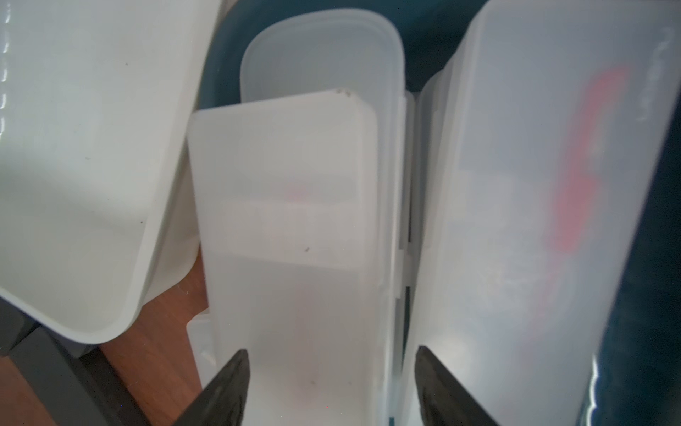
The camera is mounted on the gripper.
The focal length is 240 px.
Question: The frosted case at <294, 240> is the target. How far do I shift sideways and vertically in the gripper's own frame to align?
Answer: 16mm left; 40mm up.

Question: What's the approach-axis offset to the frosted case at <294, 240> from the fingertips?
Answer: About 15mm.

